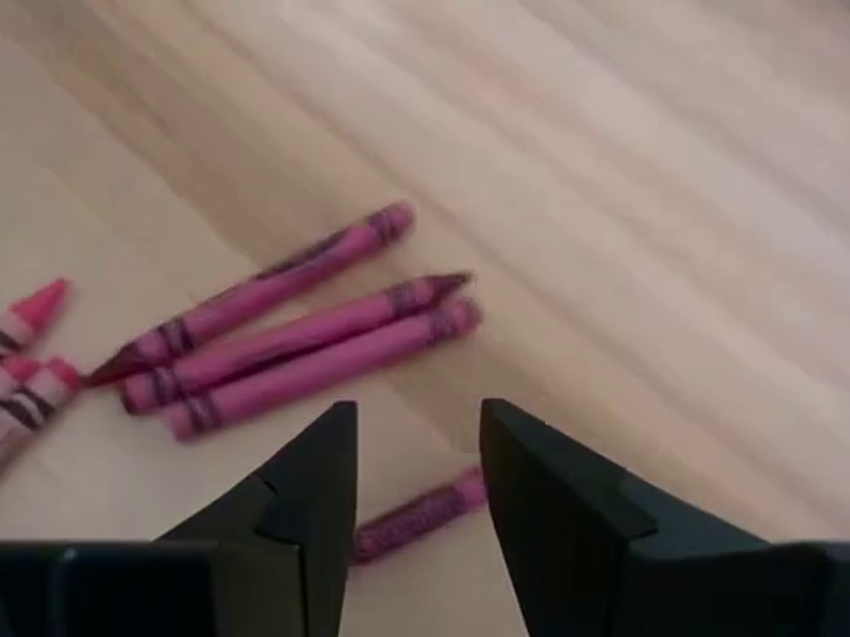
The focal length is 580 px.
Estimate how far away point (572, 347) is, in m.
0.157
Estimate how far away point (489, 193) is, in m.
0.174
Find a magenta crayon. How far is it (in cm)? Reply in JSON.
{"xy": [353, 245], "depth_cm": 15.6}
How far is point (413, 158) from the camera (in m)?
0.176
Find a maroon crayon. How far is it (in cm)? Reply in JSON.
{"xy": [156, 388], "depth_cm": 13.1}
